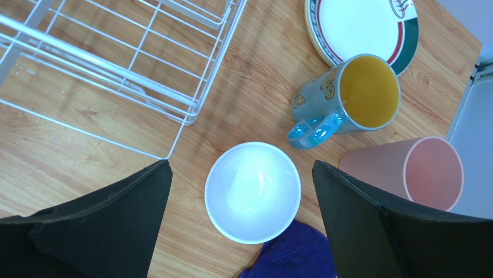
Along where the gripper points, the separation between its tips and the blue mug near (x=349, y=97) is 19 cm.
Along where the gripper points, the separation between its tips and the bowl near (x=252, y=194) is 7 cm.
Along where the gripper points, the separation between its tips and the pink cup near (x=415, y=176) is 9 cm.
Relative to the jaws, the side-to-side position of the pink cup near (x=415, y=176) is 23 cm right.
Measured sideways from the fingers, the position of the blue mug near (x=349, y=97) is 15 cm right.
